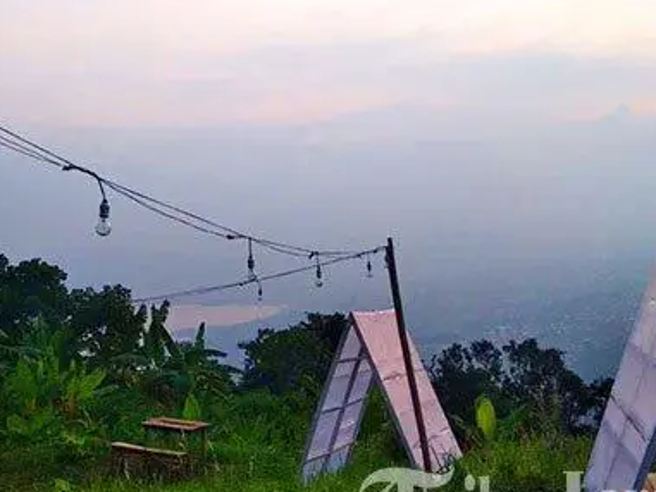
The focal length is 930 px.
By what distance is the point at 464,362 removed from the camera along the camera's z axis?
41.7 ft

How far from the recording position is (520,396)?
38.1ft

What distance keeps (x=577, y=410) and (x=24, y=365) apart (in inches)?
267

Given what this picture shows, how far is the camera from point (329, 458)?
8777 mm

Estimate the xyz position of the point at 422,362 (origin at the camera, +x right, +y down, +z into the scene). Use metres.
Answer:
(0.98, 1.21, 9.77)

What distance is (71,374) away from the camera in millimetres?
12658

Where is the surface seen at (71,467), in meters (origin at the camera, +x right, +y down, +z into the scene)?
(-2.71, 2.34, 9.66)

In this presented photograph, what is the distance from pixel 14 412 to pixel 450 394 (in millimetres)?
5709

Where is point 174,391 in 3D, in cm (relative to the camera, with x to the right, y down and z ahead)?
(-229, 217, 1375)

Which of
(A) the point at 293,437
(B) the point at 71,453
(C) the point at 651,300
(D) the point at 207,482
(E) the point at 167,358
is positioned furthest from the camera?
(E) the point at 167,358

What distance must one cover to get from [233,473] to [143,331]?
6.24 m

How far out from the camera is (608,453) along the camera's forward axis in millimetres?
6346

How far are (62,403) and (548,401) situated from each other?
6126mm

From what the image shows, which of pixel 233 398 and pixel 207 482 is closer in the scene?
pixel 207 482

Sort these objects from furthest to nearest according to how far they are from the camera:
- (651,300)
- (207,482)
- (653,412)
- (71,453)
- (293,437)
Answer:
(293,437), (71,453), (207,482), (651,300), (653,412)

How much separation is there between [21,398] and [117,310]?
141 inches

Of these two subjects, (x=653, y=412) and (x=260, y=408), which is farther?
(x=260, y=408)

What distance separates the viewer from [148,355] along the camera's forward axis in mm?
14190

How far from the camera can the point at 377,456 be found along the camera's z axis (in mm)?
9746

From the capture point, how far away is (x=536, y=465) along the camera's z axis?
7500 mm

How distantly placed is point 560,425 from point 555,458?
2019mm

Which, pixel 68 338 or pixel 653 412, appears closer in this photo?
pixel 653 412

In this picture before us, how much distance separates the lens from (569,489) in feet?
22.8
